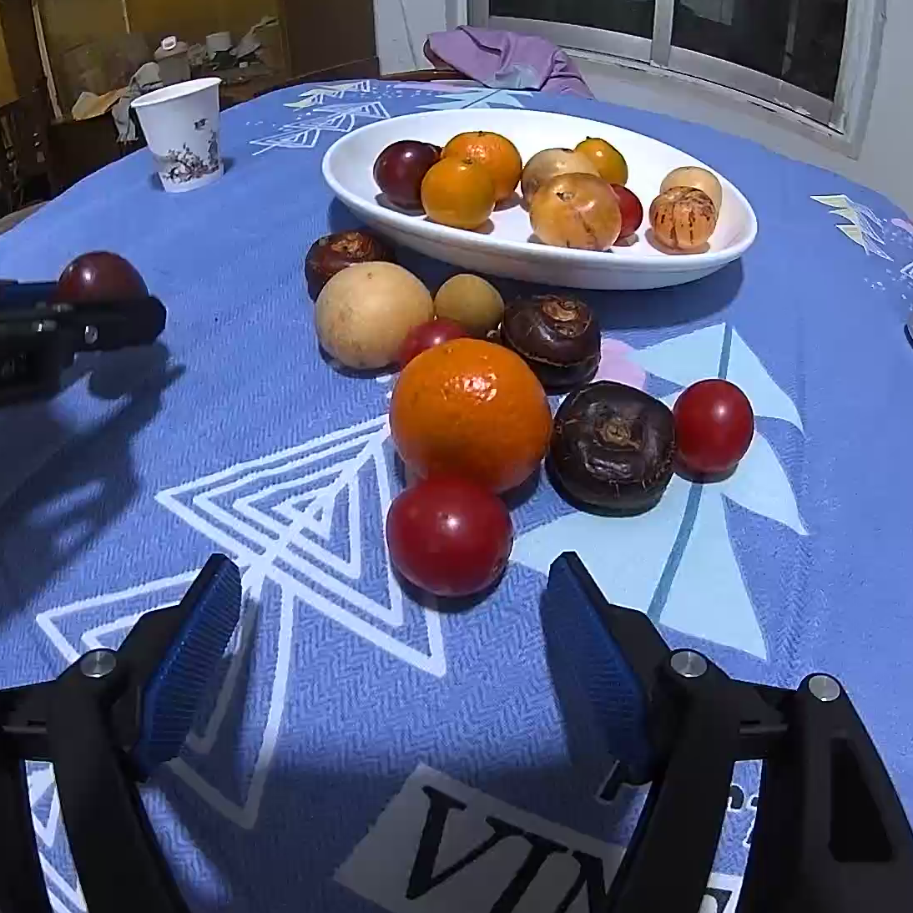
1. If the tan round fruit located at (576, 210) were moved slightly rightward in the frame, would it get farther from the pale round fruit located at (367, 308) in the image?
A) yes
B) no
A
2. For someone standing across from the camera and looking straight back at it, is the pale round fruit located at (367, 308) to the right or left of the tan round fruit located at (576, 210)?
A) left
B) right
B
